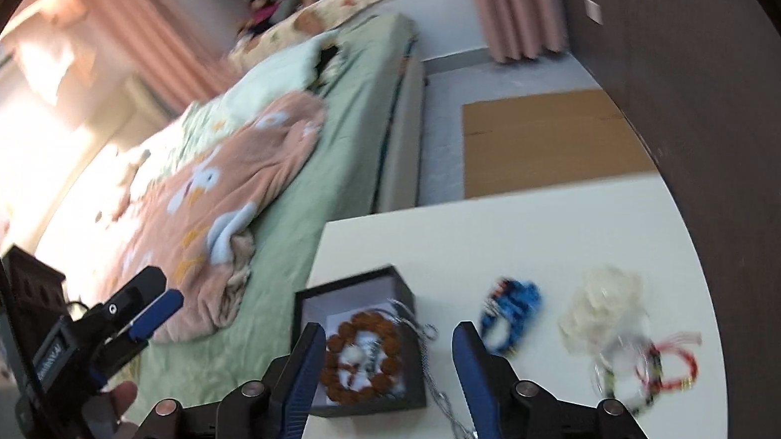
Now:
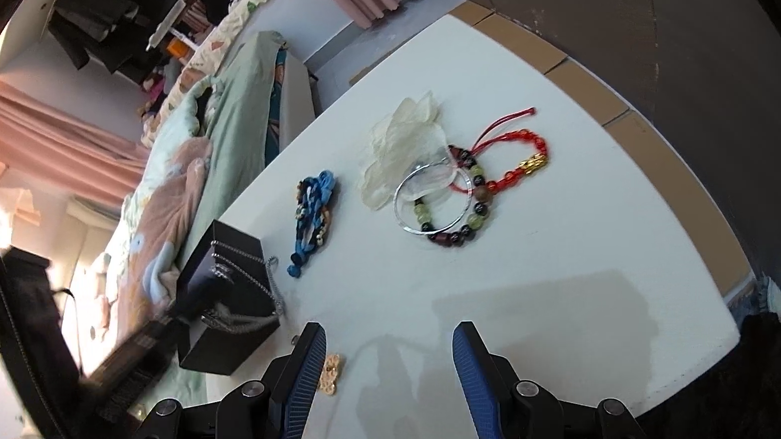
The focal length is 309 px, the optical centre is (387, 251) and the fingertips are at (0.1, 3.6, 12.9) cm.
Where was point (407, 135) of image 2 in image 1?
[619, 308]
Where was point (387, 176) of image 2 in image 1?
[590, 331]
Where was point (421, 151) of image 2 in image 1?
[625, 327]
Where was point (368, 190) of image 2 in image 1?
[574, 336]
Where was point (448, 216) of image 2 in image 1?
[625, 393]
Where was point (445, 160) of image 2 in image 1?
[639, 347]
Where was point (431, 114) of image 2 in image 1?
[642, 302]
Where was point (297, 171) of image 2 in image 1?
[469, 237]
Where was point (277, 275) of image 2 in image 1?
[433, 350]
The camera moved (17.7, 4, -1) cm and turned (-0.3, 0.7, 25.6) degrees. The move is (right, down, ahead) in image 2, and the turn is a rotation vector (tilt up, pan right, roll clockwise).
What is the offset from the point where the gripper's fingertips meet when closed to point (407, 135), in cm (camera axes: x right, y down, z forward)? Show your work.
Match in image 1: (619, 308)
Lens distortion: too large to triangulate
Depth ~ 19.4 cm
Right of the camera ~ 1.4 cm
Down from the camera ~ -7.7 cm
From the fingertips = (right, down, depth) - fingertips = (1.4, -7.7, 19.4) - (0.1, 3.6, 12.9) = (1.3, -11.3, 6.5) cm
Between the fingers? no
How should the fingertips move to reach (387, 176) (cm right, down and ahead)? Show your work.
Match in image 1: (590, 331)
Lens distortion: too large to triangulate
Depth ~ 20.6 cm
Right of the camera = (x - centre x) * depth / focal length = (387 - 387) * 20.6 / 309 = 0.0 cm
Down from the camera = (y - centre y) * depth / focal length = (176 - 251) * 20.6 / 309 = -5.0 cm
From the fingertips = (right, down, depth) - fingertips = (0.0, -5.0, 20.6) - (0.1, 3.6, 12.9) = (-0.1, -8.6, 7.7) cm
Between the fingers? no
